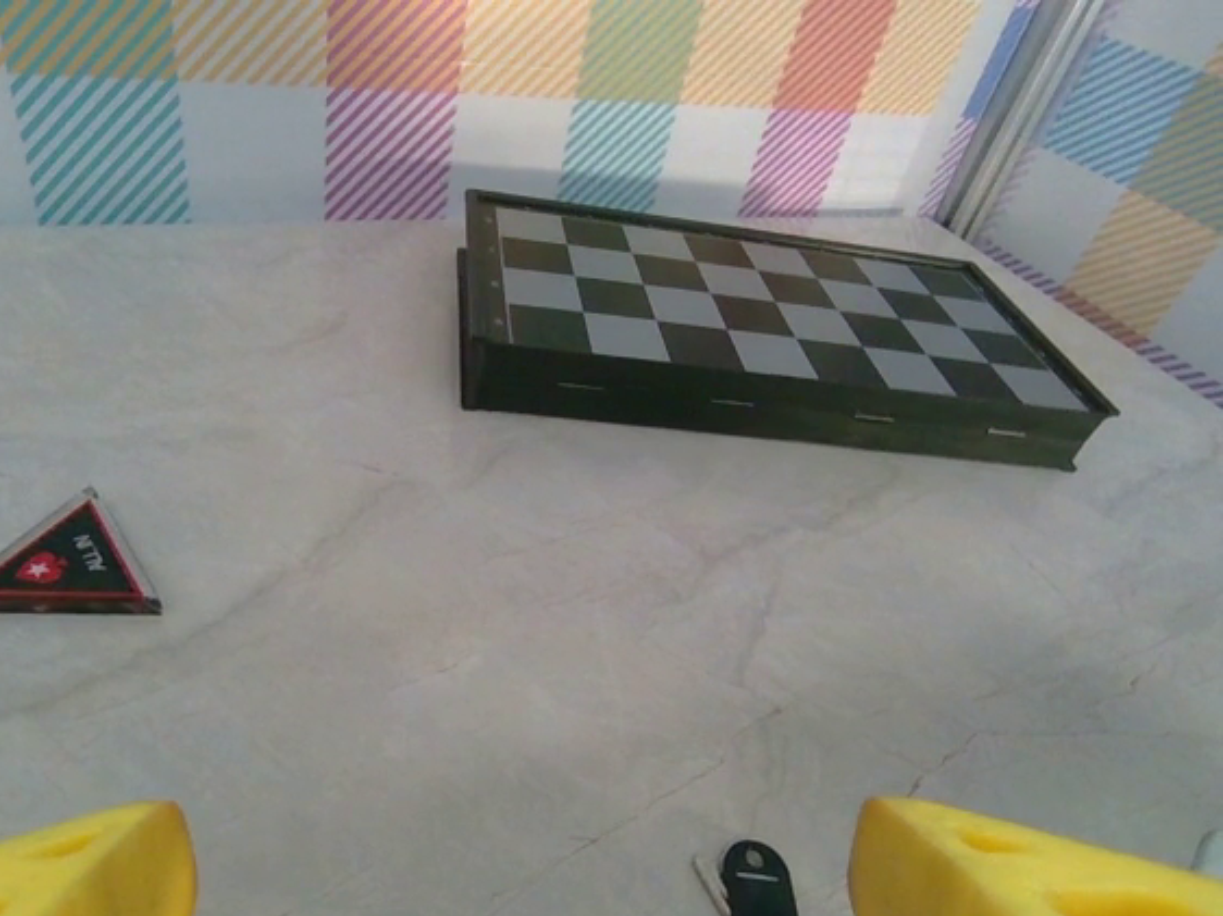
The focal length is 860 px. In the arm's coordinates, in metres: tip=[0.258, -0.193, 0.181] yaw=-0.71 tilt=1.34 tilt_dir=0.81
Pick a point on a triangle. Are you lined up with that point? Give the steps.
Triangle: at (57, 577)
Going straight down, the gripper lands: below the picture
Error right in the picture ≈ -0.138 m
Error up in the picture ≈ 0.176 m
Picture right, in the arm's axes = (cos(yaw), sin(yaw)) = (cos(-0.71), sin(-0.71)) = (0.758, -0.652)
Picture up, in the arm's axes = (-sin(yaw), cos(yaw)) = (0.652, 0.758)
Move = error right × picture right + error up × picture up = -0.138 × (0.758, -0.652) + 0.176 × (0.652, 0.758) = (0.010, 0.223) m
Target = tip + move = (0.258, -0.193) + (0.010, 0.223) = (0.268, 0.030) m
Length of the move = √(0.010² + 0.223²) = 0.223 m
Lined up (within 0.02 m)? 0.223 ≥ 0.02, so no
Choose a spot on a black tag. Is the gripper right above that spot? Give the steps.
Black tag: at (762, 888)
Going straight down, the gripper lands: below the picture
Error right in the picture ≈ 0.107 m
Error up in the picture ≈ 0.083 m
Picture right, in the arm's axes = (cos(yaw), sin(yaw)) = (cos(-0.71), sin(-0.71)) = (0.758, -0.652)
Picture up, in the arm's axes = (-sin(yaw), cos(yaw)) = (0.652, 0.758)
Move = error right × picture right + error up × picture up = 0.107 × (0.758, -0.652) + 0.083 × (0.652, 0.758) = (0.135, -0.007) m
Target = tip + move = (0.258, -0.193) + (0.135, -0.007) = (0.393, -0.200) m
Length of the move = √(0.135² + (-0.007)²) = 0.135 m
Lined up (within 0.02 m)? 0.135 ≥ 0.02, so no
